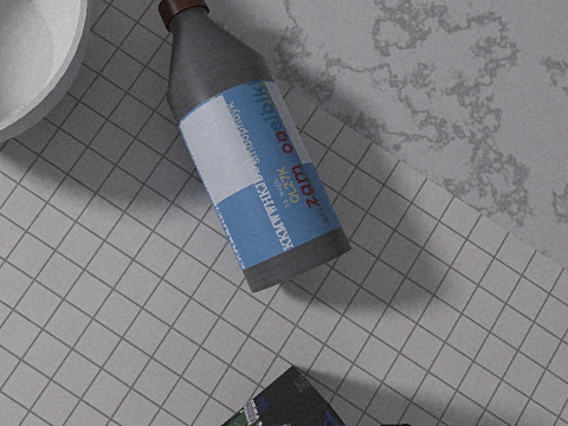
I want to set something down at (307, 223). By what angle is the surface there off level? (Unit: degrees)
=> 16
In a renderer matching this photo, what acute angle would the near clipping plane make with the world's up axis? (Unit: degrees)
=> 80
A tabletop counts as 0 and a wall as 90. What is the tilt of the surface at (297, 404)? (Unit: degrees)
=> 90
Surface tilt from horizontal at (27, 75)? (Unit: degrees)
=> 0
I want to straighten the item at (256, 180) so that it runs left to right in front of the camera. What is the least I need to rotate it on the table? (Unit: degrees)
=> 65
